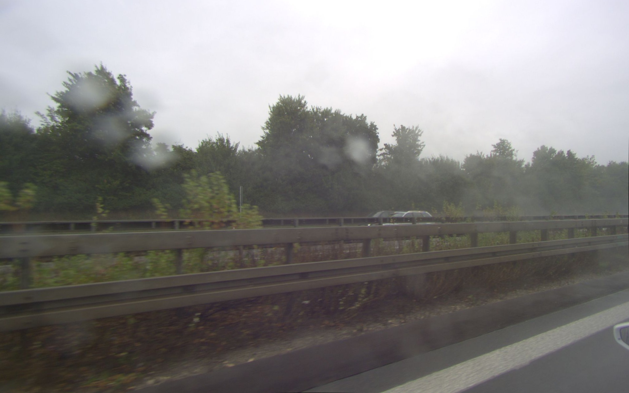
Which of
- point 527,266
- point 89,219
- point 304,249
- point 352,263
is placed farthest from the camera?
point 527,266

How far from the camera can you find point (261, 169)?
31119 millimetres

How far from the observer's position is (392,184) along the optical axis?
38166 mm

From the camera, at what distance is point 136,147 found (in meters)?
25.2

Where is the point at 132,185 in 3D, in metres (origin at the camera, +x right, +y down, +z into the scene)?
(-14.32, -1.01, 25.11)

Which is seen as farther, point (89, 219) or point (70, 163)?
point (70, 163)

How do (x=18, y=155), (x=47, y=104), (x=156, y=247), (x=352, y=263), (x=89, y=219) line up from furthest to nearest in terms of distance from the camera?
(x=47, y=104) → (x=18, y=155) → (x=89, y=219) → (x=352, y=263) → (x=156, y=247)

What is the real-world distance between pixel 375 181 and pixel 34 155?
3200 cm

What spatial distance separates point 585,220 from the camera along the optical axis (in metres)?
8.39

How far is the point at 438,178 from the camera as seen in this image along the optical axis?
141 ft

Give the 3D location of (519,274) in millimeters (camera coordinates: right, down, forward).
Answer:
(4054, 1458, 6452)

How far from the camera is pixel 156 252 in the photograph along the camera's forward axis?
345 centimetres

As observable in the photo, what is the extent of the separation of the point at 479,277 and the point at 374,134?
3268 cm

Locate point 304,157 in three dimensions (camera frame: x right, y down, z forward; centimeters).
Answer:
(-127, -398, 3240)

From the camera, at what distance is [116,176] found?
24324 mm

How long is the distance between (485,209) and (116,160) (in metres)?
27.4

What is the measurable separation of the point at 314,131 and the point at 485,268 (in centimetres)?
2624

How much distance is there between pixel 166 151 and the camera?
93.5 feet

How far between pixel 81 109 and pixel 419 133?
122 ft

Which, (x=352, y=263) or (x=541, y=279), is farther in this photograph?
(x=541, y=279)

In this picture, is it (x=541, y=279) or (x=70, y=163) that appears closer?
(x=541, y=279)

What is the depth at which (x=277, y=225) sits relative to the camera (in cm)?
403

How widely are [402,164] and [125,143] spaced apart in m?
30.3
